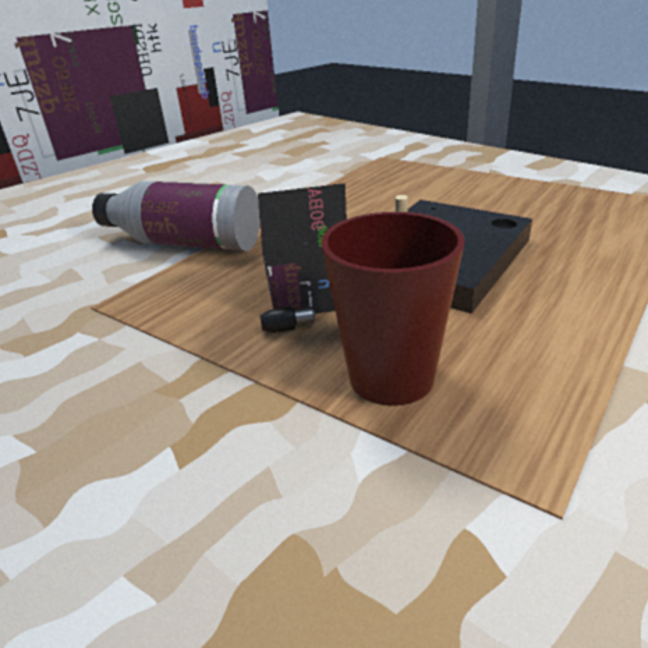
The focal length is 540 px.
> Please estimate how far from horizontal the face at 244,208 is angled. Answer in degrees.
90
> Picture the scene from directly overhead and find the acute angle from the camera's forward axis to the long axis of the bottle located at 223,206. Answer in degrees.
71
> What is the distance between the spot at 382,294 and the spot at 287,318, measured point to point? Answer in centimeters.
11.6
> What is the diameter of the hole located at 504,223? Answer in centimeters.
2.0
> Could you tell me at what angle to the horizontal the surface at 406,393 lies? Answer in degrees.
83
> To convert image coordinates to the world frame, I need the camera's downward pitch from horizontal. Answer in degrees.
33
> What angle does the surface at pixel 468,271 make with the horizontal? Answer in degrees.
0
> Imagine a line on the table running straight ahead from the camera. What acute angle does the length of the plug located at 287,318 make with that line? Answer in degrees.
83
